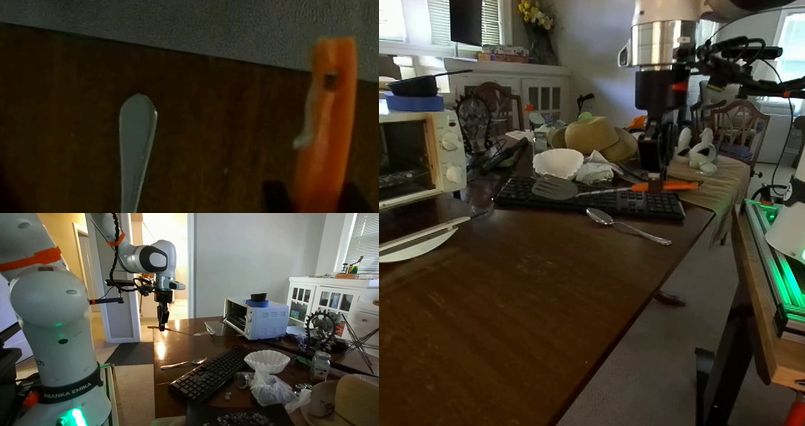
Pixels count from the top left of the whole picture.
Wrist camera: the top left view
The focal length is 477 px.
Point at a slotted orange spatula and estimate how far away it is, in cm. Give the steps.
Pixel: (330, 147)
Endpoints: (293, 147), (349, 155)
Span in pixels = sqrt((349 - 293)^2 + (155 - 147)^2) = 57 px
Physical span ≈ 1.8 cm
Distance from the camera = focal length * physical span / span in pixels = 477 * 1.8 / 57 = 15.1 cm
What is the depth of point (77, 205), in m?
0.32
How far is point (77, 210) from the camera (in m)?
0.32
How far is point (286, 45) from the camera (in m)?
1.04
